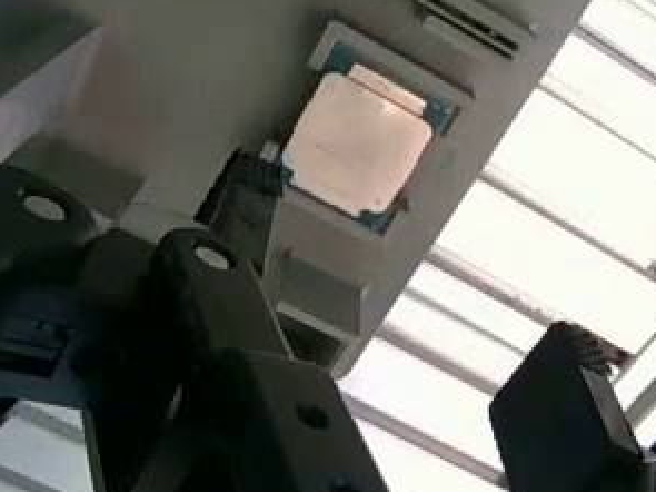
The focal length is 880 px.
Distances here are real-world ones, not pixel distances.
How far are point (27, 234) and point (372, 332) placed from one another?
0.866ft

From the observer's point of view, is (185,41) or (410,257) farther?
(410,257)

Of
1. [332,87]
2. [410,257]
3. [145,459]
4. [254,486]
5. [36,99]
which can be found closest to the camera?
[254,486]

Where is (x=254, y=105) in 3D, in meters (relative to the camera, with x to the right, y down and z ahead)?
(-0.026, -0.049, 0.321)

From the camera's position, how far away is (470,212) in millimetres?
340

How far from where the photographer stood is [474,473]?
39.5 centimetres

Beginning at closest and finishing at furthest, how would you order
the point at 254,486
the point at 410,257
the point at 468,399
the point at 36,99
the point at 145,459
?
the point at 254,486 < the point at 145,459 < the point at 36,99 < the point at 410,257 < the point at 468,399

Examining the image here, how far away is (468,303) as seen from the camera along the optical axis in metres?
0.36

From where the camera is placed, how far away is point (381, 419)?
1.258ft

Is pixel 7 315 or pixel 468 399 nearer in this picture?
pixel 7 315

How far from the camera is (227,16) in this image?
12.16 inches

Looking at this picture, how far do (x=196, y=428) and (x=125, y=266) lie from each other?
0.03m

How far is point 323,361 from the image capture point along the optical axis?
1.080ft

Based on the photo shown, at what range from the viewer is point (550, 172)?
33.2 cm

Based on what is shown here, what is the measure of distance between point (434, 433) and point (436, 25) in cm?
18.3

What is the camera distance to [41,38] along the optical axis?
0.29 m

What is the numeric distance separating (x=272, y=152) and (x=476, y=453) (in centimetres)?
16.9

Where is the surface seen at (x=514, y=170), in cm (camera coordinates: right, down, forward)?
(7.0, -2.8, 33.2)

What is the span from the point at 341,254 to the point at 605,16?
5.01 inches

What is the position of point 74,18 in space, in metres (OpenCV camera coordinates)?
(-0.087, -0.077, 0.312)

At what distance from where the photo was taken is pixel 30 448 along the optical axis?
399 millimetres

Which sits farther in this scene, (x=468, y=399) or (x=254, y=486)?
(x=468, y=399)

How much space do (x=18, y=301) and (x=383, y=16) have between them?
0.751 ft
